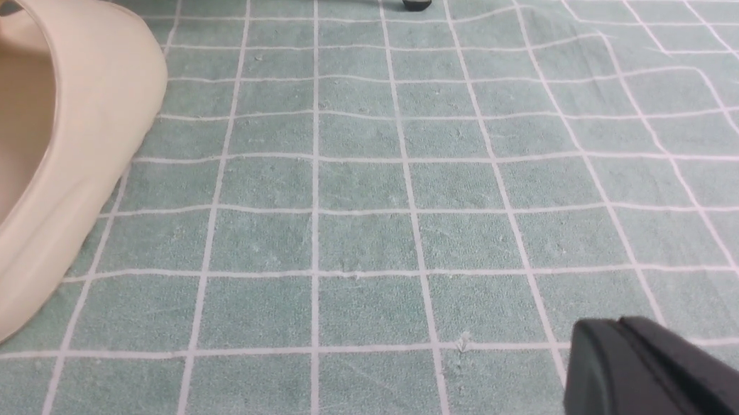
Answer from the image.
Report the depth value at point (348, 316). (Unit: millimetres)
264
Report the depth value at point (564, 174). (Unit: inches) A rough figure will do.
13
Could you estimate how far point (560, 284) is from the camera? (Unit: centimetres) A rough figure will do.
28
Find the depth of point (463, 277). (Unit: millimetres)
282
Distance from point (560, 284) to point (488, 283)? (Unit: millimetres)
32
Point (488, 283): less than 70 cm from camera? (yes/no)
yes
